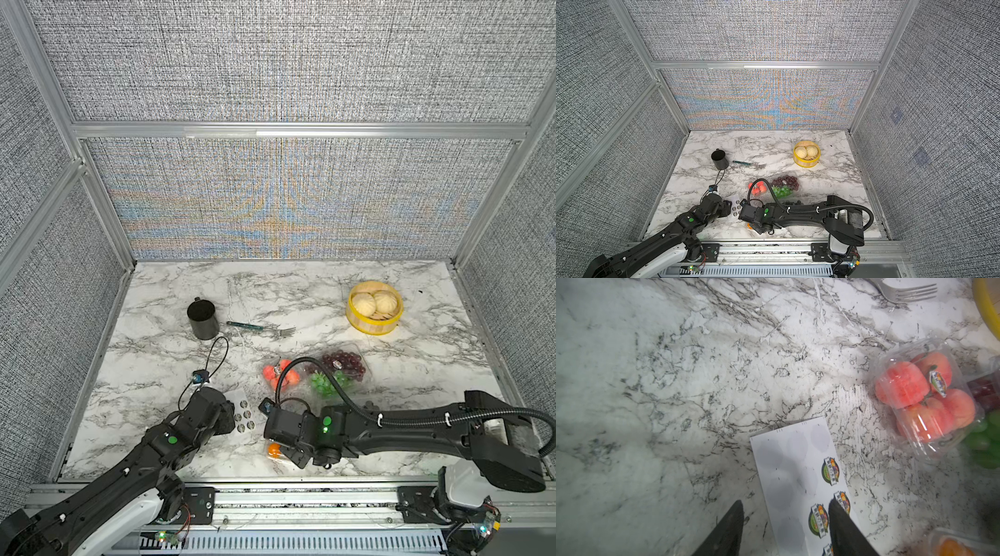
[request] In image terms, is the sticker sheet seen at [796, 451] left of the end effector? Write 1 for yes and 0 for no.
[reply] 0
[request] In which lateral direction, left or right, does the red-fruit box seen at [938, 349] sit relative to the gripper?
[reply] right
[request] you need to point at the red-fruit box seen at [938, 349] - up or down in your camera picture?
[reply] up
